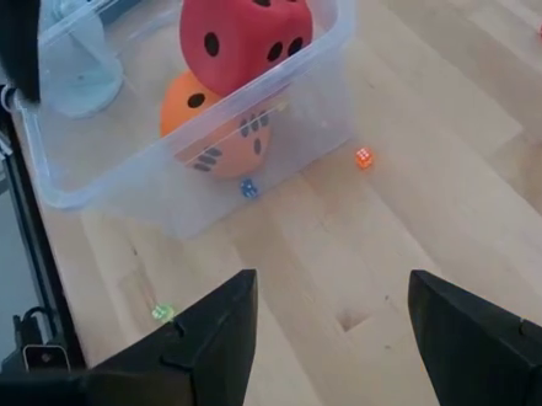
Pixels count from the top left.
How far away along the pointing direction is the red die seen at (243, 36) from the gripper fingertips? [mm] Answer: 221
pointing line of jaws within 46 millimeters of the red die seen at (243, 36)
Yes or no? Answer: No
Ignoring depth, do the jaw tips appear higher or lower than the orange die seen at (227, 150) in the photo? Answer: Lower
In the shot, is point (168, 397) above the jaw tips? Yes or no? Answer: No
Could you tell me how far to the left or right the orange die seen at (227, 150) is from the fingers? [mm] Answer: left: 66
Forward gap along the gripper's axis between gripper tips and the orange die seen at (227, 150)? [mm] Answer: 204
